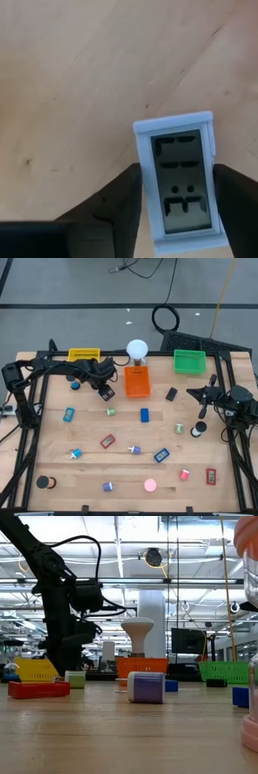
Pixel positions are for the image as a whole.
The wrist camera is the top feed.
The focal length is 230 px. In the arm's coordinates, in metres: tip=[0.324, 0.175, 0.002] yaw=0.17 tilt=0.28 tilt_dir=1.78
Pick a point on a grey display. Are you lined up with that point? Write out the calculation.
Grey display: pixel (183, 182)
Spot straight below the gripper: (177, 172)
Gap right in the image ≈ 0.002 m
Gap up in the image ≈ -0.003 m
Image right, in the arm's axes = (cos(yaw), sin(yaw)) = (cos(0.17), sin(0.17)) = (0.986, 0.169)
Image up, in the arm's axes = (-sin(yaw), cos(yaw)) = (-0.169, 0.986)
Move = gap right × image right + gap up × image up = 0.002 × (0.986, 0.169) + (-0.003) × (-0.169, 0.986) = (0.002, -0.003) m
Goal = tip + move = (0.324, 0.175) + (0.002, -0.003) = (0.326, 0.172) m
Distance to move = √(0.002² + (-0.003)²) = 0.004 m
Lined up (within 0.02 m)? 0.004 < 0.02, so yes
